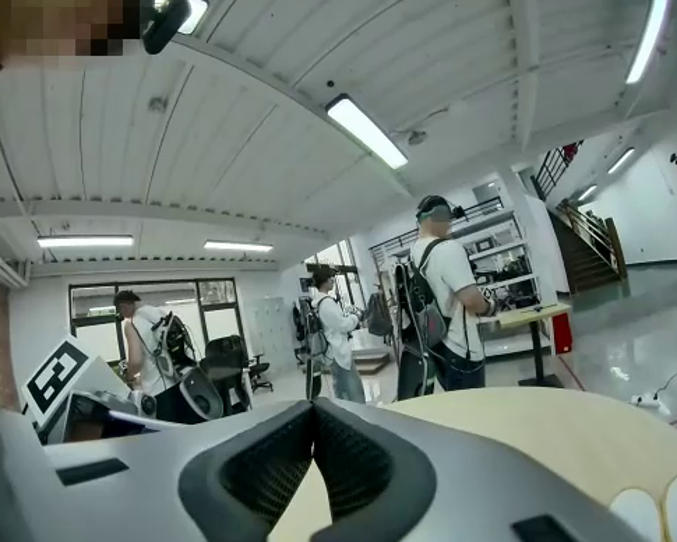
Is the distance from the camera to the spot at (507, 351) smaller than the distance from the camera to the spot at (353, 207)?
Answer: yes
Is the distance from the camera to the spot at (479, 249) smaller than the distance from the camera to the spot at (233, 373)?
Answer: no
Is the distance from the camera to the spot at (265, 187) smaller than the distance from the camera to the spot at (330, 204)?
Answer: yes
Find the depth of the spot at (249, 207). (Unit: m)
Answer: 2.90 metres
